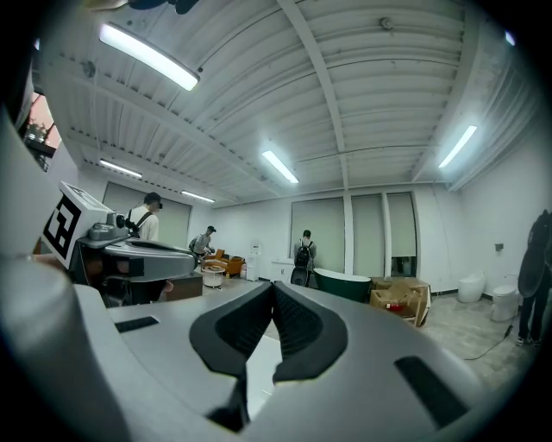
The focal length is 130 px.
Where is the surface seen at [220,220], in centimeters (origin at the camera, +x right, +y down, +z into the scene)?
(-249.2, 3.1, 578.6)

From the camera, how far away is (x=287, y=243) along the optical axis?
3837 mm

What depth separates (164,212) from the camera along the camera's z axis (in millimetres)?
4597

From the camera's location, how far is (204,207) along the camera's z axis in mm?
6011

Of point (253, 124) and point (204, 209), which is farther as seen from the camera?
point (204, 209)

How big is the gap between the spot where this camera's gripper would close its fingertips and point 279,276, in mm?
3408

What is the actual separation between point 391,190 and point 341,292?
105.79 inches

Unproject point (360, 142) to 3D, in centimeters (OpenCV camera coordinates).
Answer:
(143.4, -128.8, 176.7)

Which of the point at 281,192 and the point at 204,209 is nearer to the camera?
the point at 281,192

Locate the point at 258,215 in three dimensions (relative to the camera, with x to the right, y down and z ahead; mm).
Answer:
(-572, -161, 4638)

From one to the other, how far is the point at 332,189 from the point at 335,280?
224.5cm

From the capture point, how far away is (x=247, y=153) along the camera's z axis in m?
2.35

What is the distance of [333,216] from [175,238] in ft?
20.52

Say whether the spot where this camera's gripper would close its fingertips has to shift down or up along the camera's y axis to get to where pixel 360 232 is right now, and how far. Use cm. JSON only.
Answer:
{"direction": "down", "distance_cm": 26.6}

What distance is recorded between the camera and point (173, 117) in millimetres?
1304

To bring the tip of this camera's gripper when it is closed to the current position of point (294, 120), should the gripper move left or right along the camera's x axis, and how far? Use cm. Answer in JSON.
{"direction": "right", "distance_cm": 29.0}

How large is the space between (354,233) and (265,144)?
2867 millimetres

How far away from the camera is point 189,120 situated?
1.47 m

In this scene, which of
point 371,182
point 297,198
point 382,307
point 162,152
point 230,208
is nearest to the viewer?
point 382,307

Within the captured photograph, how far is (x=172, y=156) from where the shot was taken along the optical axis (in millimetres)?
2319

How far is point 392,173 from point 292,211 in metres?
2.87

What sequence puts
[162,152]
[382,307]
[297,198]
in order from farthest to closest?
[297,198]
[162,152]
[382,307]

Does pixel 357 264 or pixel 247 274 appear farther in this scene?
pixel 247 274

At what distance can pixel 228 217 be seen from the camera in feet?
18.03

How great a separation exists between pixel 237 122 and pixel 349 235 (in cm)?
329.0

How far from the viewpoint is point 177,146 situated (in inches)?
79.19

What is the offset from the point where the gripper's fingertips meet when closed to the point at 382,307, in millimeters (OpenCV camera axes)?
(1483, 1146, 1165)
